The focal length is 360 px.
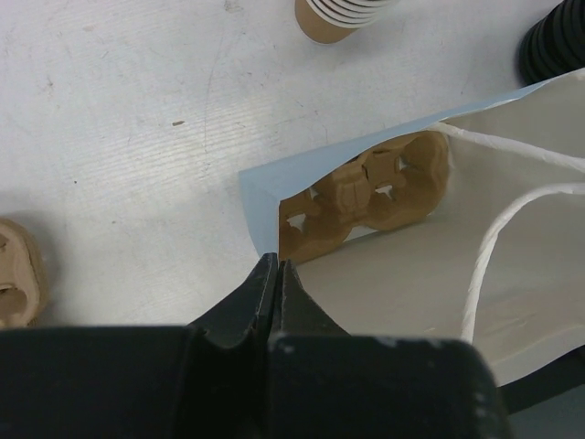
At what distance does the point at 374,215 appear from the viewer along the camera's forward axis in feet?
1.103

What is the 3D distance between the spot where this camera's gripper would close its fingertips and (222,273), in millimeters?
268

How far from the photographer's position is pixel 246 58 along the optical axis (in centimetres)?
37.2

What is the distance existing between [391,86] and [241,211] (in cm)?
21.8

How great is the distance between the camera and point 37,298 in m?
0.321

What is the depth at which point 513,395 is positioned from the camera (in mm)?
497

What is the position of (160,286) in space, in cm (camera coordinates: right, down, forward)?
(-14.4, 7.0, 39.6)

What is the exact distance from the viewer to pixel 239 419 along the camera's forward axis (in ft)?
0.208

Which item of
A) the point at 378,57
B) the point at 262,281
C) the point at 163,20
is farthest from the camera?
the point at 378,57

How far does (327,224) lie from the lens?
34.0 cm

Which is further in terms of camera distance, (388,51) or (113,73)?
(388,51)

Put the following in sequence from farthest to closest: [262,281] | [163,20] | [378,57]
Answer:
[378,57] > [163,20] > [262,281]

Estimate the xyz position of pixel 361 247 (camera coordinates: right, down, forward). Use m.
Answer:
(0.072, 0.024, 0.364)

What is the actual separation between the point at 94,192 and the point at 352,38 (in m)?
0.318

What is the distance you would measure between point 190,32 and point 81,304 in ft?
1.009

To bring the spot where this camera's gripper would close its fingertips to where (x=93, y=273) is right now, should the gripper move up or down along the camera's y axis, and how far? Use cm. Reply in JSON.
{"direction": "down", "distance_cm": 3.7}

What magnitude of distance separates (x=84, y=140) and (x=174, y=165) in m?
0.091

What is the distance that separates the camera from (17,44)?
0.337 meters

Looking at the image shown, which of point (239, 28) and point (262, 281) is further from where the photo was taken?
point (239, 28)

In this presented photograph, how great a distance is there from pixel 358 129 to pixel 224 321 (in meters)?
0.359

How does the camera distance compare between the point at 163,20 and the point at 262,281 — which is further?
the point at 163,20

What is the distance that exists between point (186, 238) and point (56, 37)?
0.756 feet

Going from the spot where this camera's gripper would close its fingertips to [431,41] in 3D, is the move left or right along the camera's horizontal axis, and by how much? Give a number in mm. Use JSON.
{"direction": "right", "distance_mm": 164}

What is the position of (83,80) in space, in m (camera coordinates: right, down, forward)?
(-0.205, -0.141, 0.351)

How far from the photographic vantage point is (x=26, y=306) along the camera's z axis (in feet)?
1.071

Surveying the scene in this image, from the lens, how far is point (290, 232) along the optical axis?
0.345 metres

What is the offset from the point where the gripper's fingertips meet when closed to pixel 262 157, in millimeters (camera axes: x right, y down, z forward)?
(-25, -89, 242)
